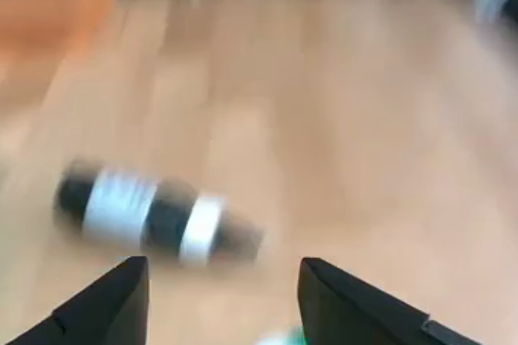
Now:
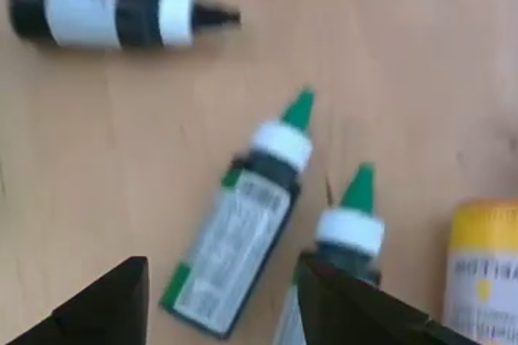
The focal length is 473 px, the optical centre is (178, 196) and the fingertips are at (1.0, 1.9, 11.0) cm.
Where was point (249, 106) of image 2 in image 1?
[245, 335]
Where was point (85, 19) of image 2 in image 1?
[121, 208]
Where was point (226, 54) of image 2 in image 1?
[233, 284]
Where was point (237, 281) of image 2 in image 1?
out of view
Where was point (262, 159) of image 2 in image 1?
out of view
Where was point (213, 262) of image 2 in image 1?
out of view
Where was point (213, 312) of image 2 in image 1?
out of view
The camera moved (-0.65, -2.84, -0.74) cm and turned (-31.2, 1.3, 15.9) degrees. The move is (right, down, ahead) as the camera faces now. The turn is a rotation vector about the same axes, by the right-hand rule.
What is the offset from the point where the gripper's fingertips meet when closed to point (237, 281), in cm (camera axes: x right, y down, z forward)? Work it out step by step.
Match in image 1: out of view, so can't triangulate
Estimated depth ≈ 19.9 cm
Right of the camera = (x − centre x) × depth / focal length = (237 − 178) × 19.9 / 473 = 2.5 cm
Down from the camera = (y − centre y) × depth / focal length = (281 − 196) × 19.9 / 473 = 3.6 cm
From the fingertips = (right, down, depth) − fingertips = (2.5, 3.6, 19.9) − (1.0, 1.9, 11.0) = (1.5, 1.7, 8.9) cm
Between the fingers? no
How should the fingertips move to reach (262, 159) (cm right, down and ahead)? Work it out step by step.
Match in image 1: out of view, so can't triangulate
Estimated depth ≈ 21.1 cm
Right of the camera = (x − centre x) × depth / focal length = (262 − 178) × 21.1 / 473 = 3.7 cm
Down from the camera = (y − centre y) × depth / focal length = (159 − 196) × 21.1 / 473 = -1.7 cm
From the fingertips = (right, down, depth) − fingertips = (3.7, -1.7, 21.1) − (1.0, 1.9, 11.0) = (2.7, -3.6, 10.1) cm
Between the fingers? no
